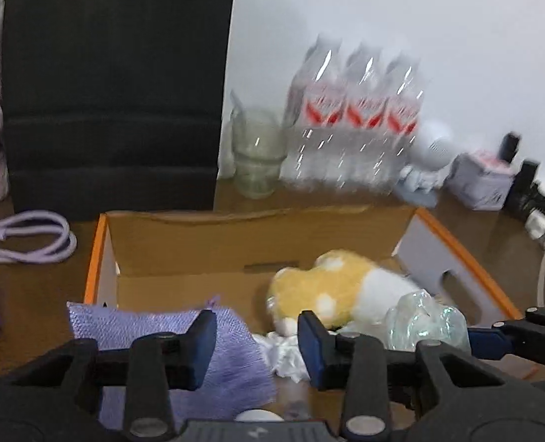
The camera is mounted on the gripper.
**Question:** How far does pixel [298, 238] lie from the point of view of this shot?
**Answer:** Approximately 37.2 centimetres.

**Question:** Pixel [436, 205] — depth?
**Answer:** 58.8 centimetres.

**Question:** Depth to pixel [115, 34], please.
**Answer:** Approximately 32.1 centimetres.

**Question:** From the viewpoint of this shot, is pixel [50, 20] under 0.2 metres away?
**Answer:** No

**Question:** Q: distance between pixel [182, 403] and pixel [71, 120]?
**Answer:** Best guess: 31.0 centimetres.

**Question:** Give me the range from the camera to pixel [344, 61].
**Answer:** Roughly 48.9 centimetres.

